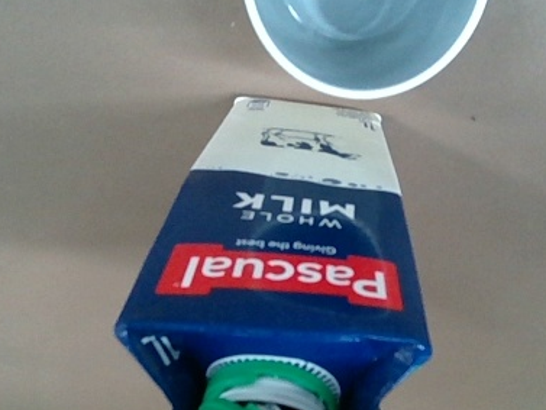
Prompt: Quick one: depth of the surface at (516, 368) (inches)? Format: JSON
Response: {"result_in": 14.0}

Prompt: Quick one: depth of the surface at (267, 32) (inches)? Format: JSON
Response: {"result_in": 7.5}

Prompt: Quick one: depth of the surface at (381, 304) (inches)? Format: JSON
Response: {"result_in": 4.9}

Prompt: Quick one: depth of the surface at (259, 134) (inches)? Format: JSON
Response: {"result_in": 8.7}

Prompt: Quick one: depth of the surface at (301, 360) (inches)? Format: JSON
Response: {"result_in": 4.7}

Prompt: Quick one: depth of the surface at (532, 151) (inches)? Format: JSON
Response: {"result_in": 11.6}

